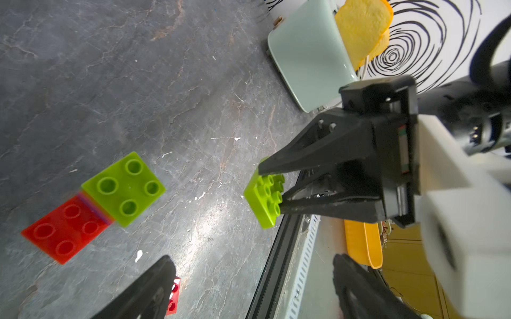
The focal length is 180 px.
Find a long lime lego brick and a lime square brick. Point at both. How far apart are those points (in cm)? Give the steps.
Long lime lego brick: at (263, 205), depth ≈ 12.7 cm
Lime square brick: at (124, 187), depth ≈ 10.7 cm
Offset in the image plane ≈ 8.5 cm
Depth offset = 12.7 - 10.7 = 2.0 cm
Total distance = sqrt(offset in the image plane^2 + depth offset^2) = sqrt(8.5^2 + 2.0^2) = 8.7 cm
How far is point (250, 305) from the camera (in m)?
0.29
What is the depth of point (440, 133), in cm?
9.2
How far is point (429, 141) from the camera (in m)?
0.10
